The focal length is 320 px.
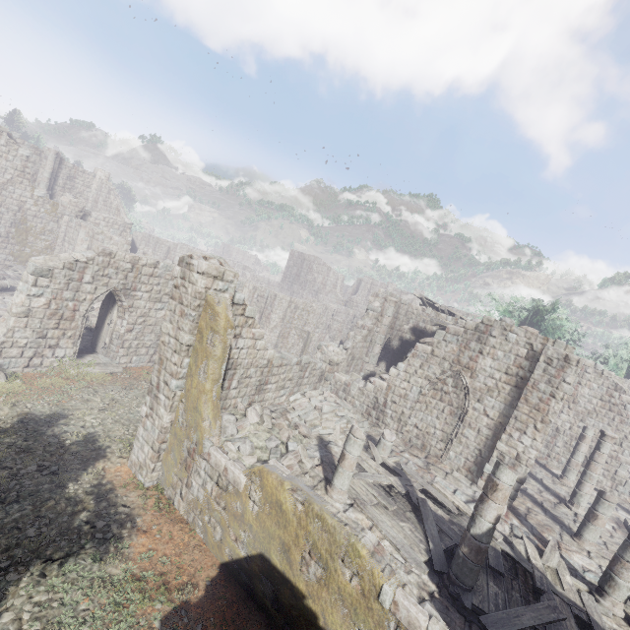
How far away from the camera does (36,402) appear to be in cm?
1245

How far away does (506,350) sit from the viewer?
44.5ft

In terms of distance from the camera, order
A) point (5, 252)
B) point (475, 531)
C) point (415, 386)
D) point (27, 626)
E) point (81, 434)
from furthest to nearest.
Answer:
point (5, 252) → point (415, 386) → point (81, 434) → point (475, 531) → point (27, 626)

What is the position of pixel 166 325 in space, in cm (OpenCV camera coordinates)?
(-464, 32, 988)

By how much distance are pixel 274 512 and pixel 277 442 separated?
10.8ft

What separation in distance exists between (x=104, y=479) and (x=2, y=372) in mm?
7732

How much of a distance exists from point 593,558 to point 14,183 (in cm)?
4266

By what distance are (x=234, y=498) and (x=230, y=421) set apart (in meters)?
3.15

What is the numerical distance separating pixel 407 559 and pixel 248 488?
444 cm

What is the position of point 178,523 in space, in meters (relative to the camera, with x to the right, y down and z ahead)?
(-3.85, 5.88, 8.90)

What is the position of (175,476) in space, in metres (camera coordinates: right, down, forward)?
(-4.24, 4.93, 9.59)

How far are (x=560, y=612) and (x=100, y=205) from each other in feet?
155

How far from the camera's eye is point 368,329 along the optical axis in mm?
20250

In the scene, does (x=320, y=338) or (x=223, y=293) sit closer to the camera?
(x=223, y=293)

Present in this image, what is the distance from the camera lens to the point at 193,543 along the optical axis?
8.45 metres

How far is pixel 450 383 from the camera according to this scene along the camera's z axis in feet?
48.5

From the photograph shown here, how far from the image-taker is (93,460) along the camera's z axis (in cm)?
1031

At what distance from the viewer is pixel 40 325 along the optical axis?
14.2 metres

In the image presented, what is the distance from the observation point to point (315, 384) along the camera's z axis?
17.4 metres

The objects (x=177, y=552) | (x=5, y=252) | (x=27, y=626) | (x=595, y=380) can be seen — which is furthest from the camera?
(x=5, y=252)

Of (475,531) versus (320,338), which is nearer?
(475,531)

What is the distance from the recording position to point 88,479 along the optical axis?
9469 mm

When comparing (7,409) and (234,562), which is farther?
(7,409)
